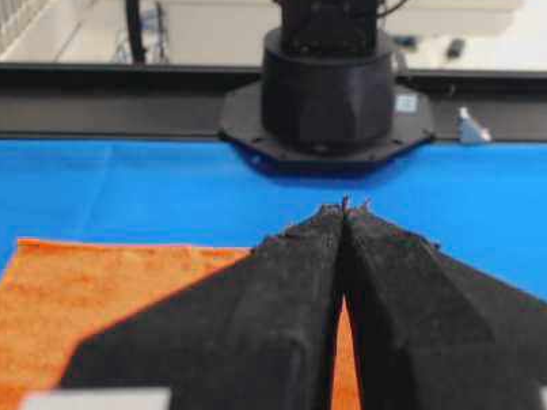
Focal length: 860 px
| distance camera to the spot at pixel [11, 204] (cm) | 73.0 |
| nearer the camera, the spot at pixel [31, 336] or the spot at pixel [538, 56] | spot at pixel [31, 336] |
| 3D distance between the spot at pixel [257, 68] and the spot at pixel [159, 128] (cm) | 15.1 |
